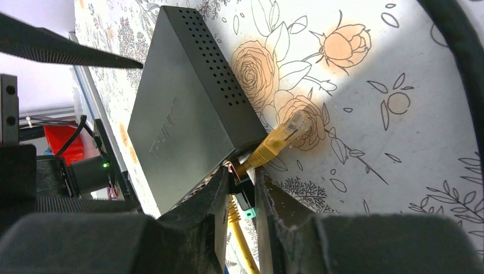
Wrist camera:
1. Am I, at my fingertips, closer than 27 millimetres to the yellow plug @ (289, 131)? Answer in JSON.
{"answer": false}
